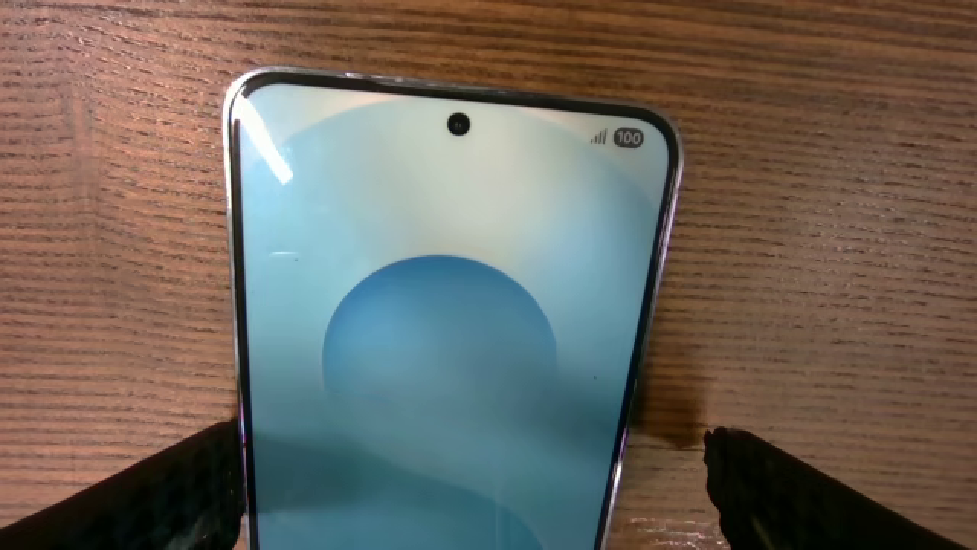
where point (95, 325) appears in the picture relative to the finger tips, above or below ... above
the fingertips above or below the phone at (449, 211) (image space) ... below
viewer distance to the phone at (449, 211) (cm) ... 8.5
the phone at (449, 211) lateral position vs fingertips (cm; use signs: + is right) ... -0.6
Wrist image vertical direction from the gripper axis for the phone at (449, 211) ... up
